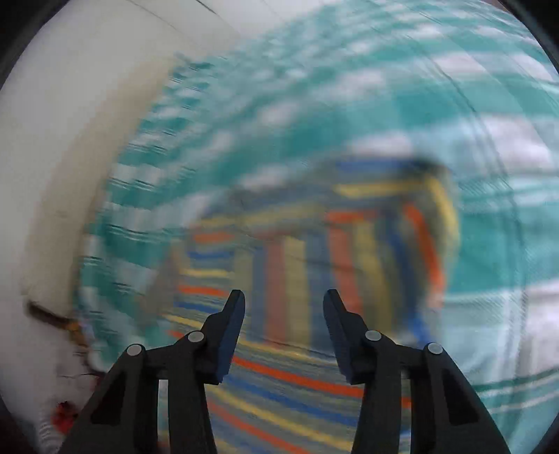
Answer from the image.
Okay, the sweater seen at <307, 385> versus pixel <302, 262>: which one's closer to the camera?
sweater seen at <307, 385>
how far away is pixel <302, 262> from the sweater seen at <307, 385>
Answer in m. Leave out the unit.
0.129
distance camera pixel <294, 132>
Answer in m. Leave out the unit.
0.317
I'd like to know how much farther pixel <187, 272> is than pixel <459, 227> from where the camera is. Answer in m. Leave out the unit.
0.225
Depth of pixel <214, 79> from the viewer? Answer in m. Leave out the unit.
0.938
